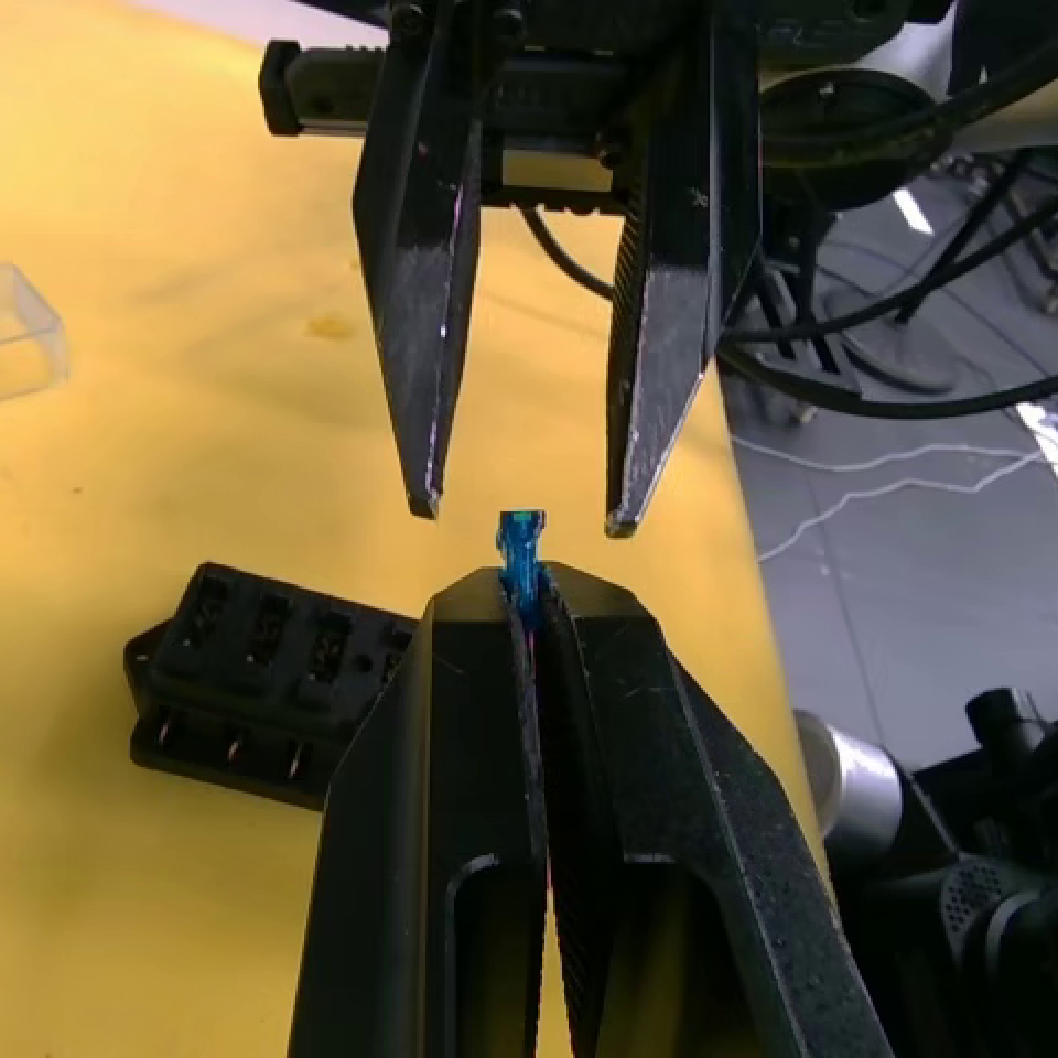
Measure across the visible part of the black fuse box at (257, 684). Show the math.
Real span ~ 4.6 cm
Opposite edges: (230, 785), (285, 585)
Span in the image = sqrt((285 - 230)**2 + (785 - 585)**2) = 207 px
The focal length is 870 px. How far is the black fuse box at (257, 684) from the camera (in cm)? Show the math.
Depth = focal length * real span / span in the image = 870 * 4.6 / 207 = 19.3 cm
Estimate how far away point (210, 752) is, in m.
0.191
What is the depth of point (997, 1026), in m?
0.302
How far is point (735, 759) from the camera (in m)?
0.067
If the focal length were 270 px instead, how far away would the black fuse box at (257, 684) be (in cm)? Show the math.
Depth = focal length * real span / span in the image = 270 * 4.6 / 207 = 6.0 cm
